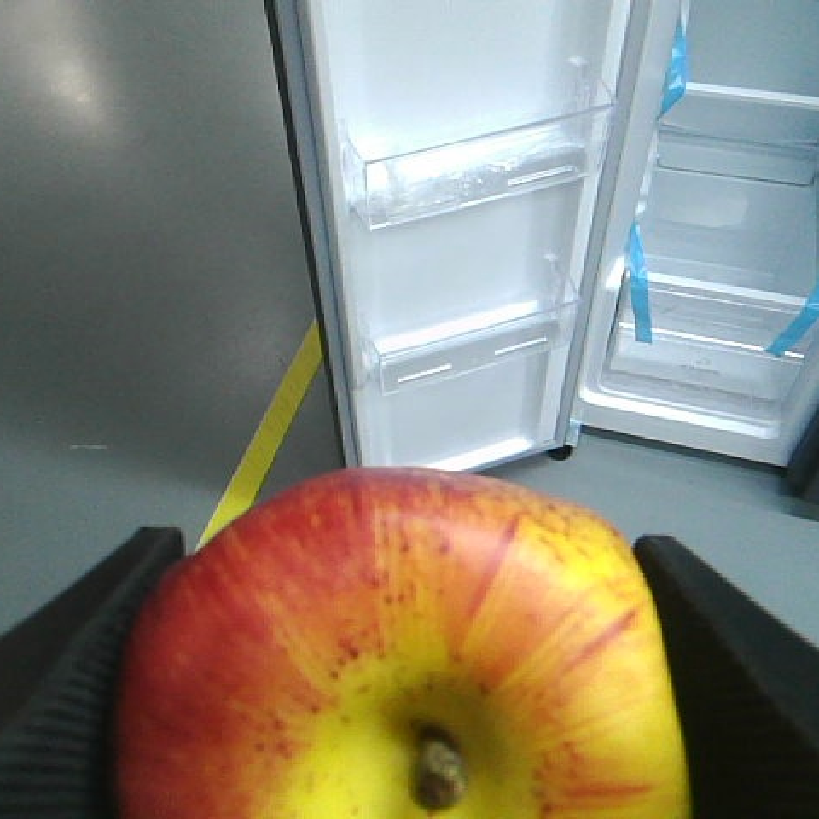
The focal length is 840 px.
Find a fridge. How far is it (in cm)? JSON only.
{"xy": [623, 217], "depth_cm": 116.5}
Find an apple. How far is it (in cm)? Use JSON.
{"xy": [400, 644], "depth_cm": 9.1}
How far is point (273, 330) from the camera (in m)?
1.719
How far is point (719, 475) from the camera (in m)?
1.452
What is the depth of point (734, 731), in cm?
8.2
